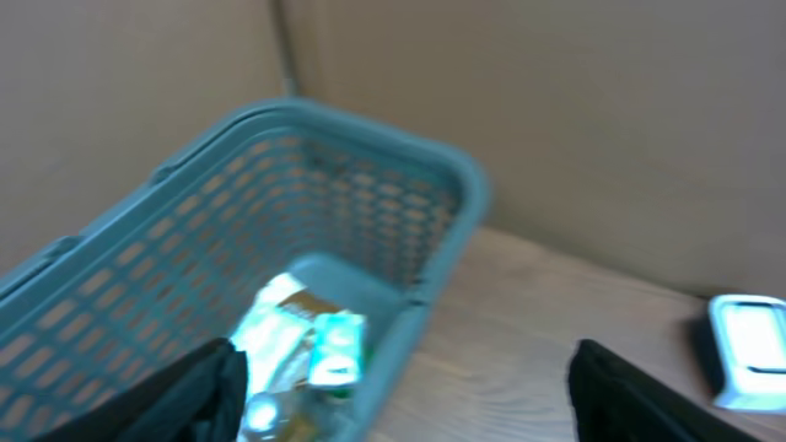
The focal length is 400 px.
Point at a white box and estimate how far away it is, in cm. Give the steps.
Pixel: (748, 351)
Endpoints: (746, 295), (746, 411)
Apparent size = 411 - 295 = 116 px
Actual size: about 14.3 cm
Distance from the camera = focal length * actual size / apparent size = 400 * 14.3 / 116 = 49.3 cm
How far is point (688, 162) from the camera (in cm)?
48.5
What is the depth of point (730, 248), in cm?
53.2
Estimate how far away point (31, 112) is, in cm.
42.6
